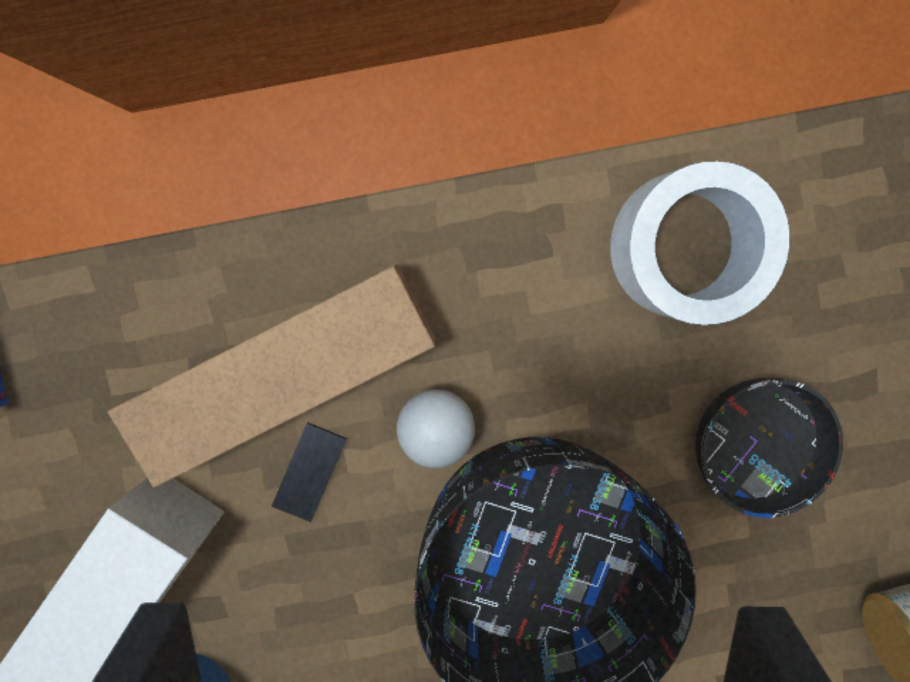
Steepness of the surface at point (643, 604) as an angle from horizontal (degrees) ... 83°
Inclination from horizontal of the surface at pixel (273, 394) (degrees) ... 0°
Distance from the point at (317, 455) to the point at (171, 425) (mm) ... 108 millimetres
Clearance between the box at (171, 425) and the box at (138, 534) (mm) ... 14 millimetres
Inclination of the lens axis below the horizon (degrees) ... 82°
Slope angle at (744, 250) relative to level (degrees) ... 90°
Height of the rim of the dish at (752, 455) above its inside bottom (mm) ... 22 millimetres
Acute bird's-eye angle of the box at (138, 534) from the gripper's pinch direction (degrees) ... 54°
